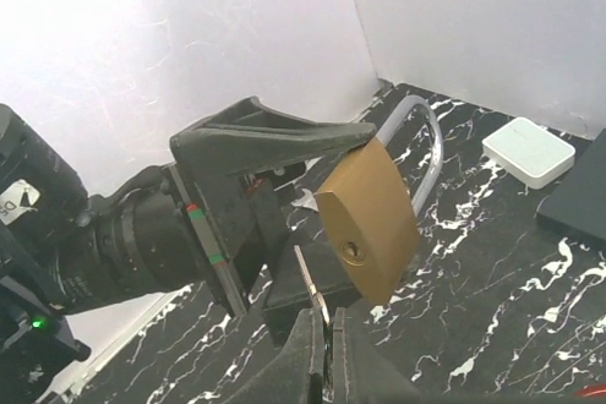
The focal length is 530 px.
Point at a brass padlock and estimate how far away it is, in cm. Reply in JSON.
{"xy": [369, 217], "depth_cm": 20.6}
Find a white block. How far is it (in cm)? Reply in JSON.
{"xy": [534, 154], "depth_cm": 67.9}
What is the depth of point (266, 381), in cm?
9.3
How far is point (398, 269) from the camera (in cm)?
22.6
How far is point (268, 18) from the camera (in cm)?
73.4
